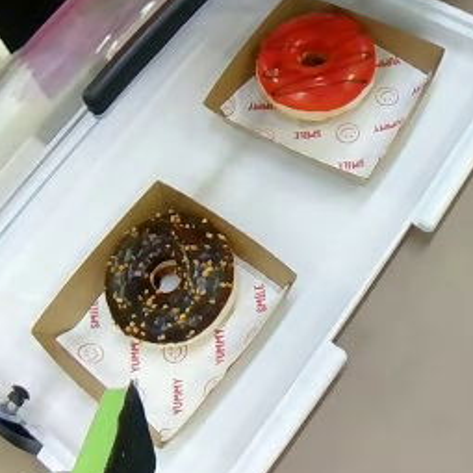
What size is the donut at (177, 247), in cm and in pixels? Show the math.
Actual span: about 9.3 cm
Edges: (170, 210), (170, 344)
Apparent span = 344 - 210 = 134 px
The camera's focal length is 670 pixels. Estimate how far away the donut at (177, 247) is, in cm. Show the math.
Distance = focal length * actual span / apparent span = 670 * 9.3 / 134 = 46.5 cm
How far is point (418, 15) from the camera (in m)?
0.534
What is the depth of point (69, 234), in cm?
49.2
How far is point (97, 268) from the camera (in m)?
0.457
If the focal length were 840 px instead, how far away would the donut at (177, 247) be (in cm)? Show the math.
Distance = focal length * actual span / apparent span = 840 * 9.3 / 134 = 58.3 cm
